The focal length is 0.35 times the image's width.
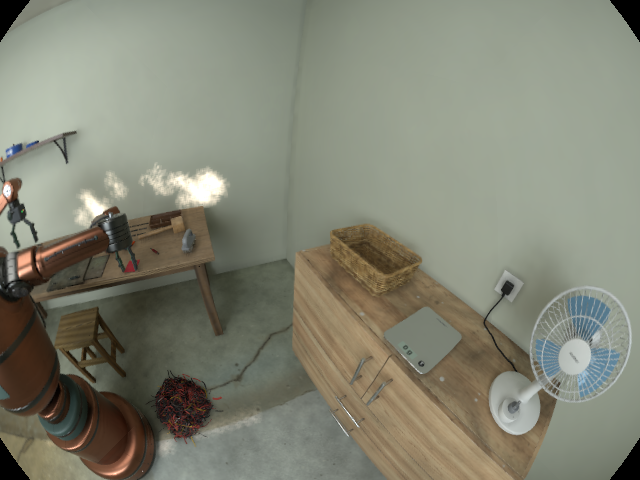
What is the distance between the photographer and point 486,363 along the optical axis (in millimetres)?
475

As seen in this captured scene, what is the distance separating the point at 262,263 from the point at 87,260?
154.4 centimetres

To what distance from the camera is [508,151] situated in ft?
1.59

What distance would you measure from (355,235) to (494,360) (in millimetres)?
723

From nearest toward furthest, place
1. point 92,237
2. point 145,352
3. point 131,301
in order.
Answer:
1. point 92,237
2. point 145,352
3. point 131,301

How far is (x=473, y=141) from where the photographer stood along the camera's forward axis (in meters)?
0.58

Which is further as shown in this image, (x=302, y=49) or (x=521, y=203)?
(x=302, y=49)

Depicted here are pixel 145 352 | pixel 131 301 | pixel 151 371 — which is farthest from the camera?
pixel 131 301

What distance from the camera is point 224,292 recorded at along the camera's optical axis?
1725 mm

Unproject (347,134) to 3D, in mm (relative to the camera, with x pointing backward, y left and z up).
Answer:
(-1122, -148, 567)

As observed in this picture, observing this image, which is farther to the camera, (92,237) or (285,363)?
(285,363)

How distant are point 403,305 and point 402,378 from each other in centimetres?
26.1

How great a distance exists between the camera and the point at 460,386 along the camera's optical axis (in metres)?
0.42

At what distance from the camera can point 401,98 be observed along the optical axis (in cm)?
77.7

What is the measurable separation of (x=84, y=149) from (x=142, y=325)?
4.414ft

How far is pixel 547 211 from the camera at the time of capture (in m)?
0.41

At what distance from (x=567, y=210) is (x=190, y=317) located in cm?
208.5

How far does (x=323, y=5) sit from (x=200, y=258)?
179.8cm

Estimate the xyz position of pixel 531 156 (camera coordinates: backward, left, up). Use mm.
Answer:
(-423, -616, 243)

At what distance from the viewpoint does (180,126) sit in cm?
120.1

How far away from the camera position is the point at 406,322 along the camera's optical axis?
0.61m

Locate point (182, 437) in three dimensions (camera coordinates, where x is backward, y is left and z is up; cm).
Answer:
(-69.9, 71.5, -102.7)

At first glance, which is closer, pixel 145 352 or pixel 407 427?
pixel 407 427
